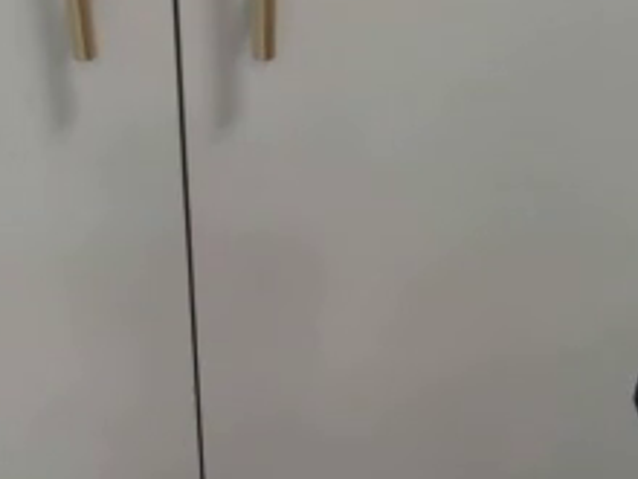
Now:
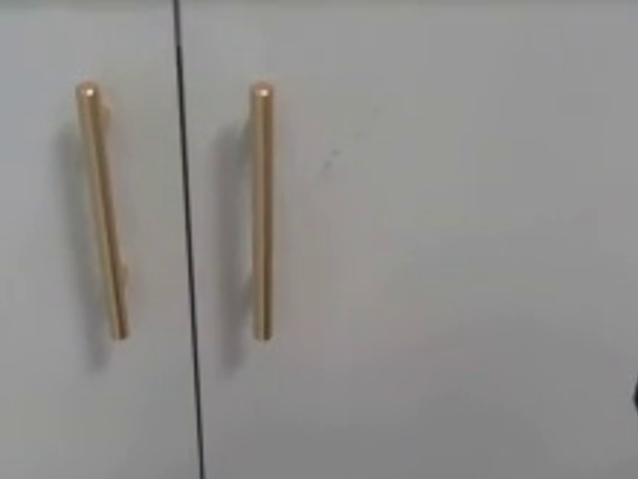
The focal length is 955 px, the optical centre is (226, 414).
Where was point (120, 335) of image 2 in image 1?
[86, 57]
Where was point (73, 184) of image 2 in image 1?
out of view
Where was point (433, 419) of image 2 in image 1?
[468, 202]
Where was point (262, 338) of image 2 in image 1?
[263, 60]
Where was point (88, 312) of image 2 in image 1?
[49, 39]
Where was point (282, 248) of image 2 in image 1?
out of view
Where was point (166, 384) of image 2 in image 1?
[147, 149]
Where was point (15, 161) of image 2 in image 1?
out of view
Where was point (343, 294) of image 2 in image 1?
[362, 13]
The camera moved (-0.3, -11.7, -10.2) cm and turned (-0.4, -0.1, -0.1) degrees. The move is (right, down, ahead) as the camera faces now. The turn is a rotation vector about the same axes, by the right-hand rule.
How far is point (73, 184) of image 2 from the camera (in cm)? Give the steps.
In image 1: out of view, so can't triangulate
Depth ≈ 48.0 cm
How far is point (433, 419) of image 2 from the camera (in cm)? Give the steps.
In image 1: (468, 202)
Lens distortion: small
With the camera's turn undone = (468, 202) rotated by (0.4, 0.1, 0.1) degrees = (471, 195)
Disparity in y = 195 − 419 = -224 px
Pixels from centre = 195 − 414 = -219 px
Depth = (focal length × move down − pixels from centre × move ahead) / disparity = (955 × (-11.7) − (-219) × (-10.2)) / (-224) = (-11173.5 − 2233.8) / (-224) = -13407.3 / (-224) = 59.9 cm
